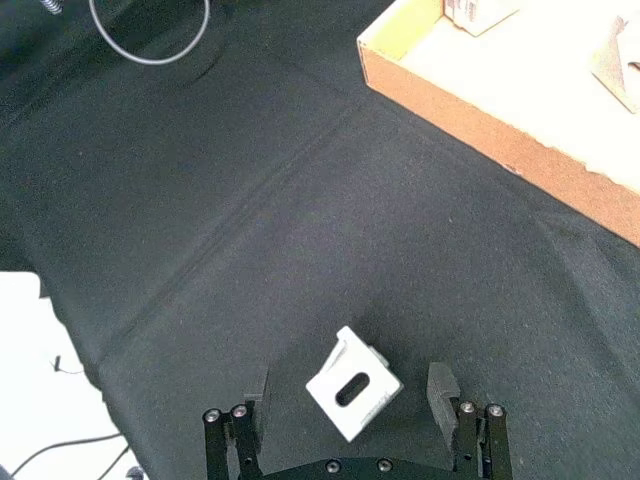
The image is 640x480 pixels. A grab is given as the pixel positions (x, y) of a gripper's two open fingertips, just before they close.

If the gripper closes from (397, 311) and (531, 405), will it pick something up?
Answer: No

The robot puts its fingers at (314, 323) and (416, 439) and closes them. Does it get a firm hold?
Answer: Yes

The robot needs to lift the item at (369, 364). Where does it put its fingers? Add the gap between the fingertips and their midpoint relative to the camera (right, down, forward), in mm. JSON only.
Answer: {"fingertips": [[328, 328], [397, 431]], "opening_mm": 60, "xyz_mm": [21, 69, 200]}

